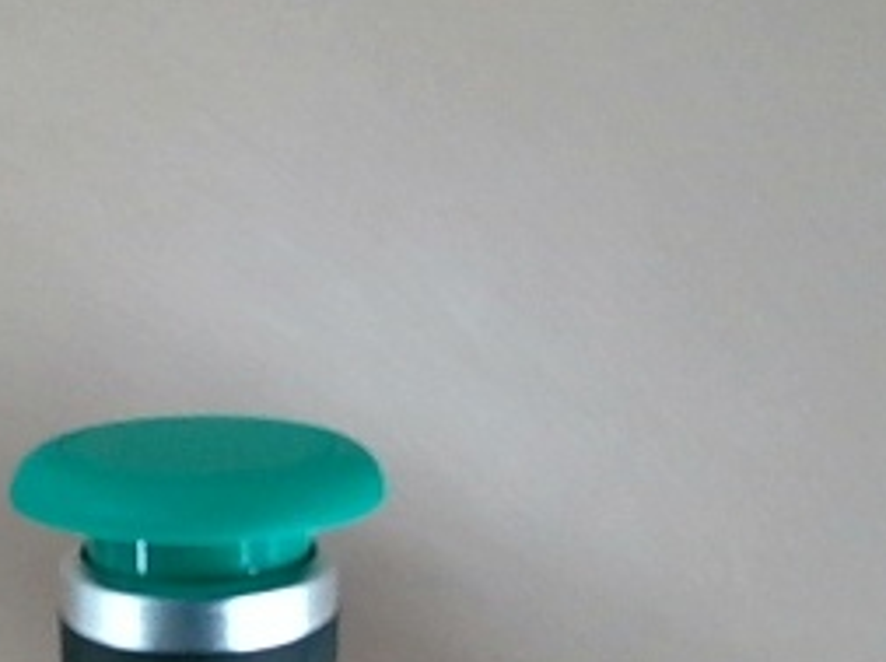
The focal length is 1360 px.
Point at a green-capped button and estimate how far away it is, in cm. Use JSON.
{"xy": [190, 506], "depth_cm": 13.8}
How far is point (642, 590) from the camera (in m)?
0.308
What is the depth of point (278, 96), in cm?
30.7
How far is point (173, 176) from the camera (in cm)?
30.8
